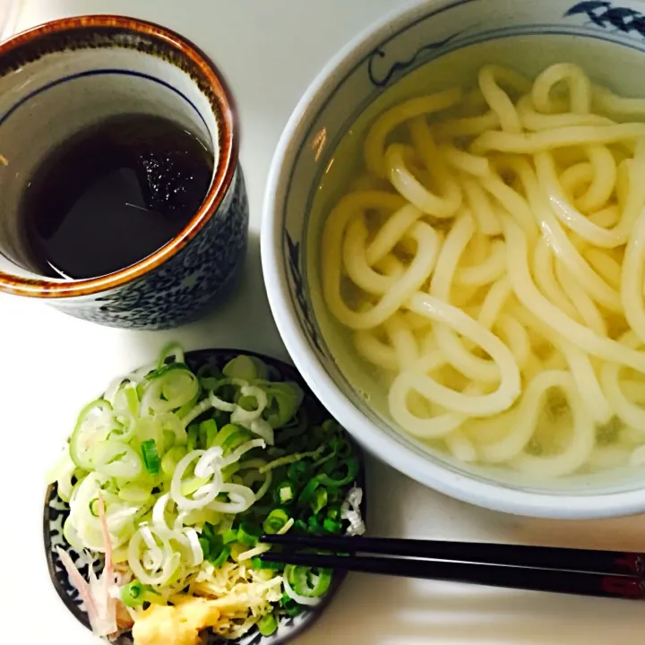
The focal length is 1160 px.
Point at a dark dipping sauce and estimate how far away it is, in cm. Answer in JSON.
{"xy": [114, 195], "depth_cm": 38.4}
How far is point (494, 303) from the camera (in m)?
0.376
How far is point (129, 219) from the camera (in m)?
0.379
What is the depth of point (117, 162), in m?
0.387
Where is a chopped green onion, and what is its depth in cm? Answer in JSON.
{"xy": [88, 434], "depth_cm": 37.1}
